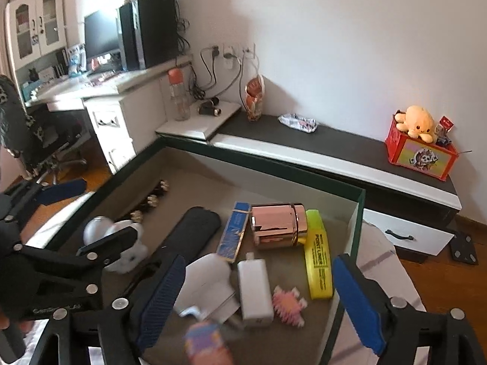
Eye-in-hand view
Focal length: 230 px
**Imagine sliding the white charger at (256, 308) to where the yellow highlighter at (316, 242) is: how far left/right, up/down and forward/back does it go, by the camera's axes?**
right by 62 millimetres, up by 37 millimetres, forward by 71 millimetres

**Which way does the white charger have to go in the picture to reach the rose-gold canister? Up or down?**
up

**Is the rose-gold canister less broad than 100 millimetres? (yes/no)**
yes

